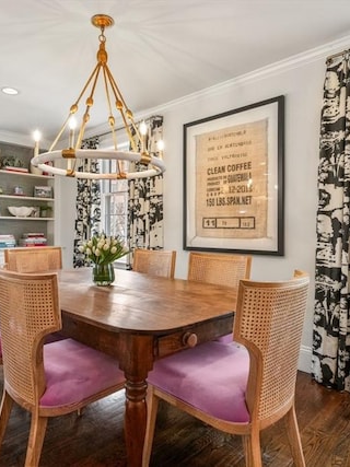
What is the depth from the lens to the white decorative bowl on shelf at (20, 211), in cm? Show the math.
Edge pixels: (7, 209), (34, 209)
Actual size across the view: about 41.3 cm
Size in the image = 34 - 7 = 27 px
Focal length: about 340 px
Depth = focal length * actual size / size in the image = 340 * 41.3 / 27 = 520.1 cm
